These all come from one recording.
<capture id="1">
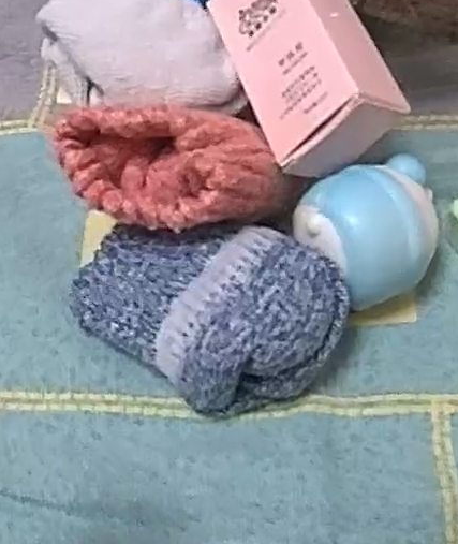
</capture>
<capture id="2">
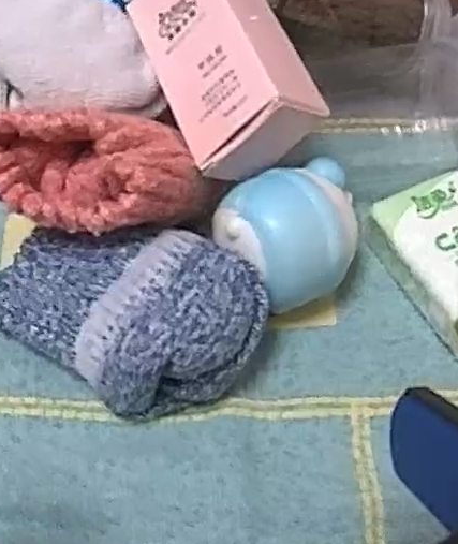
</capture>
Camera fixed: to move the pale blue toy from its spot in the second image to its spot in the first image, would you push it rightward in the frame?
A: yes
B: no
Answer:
A
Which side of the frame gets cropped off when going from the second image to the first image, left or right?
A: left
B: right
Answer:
B
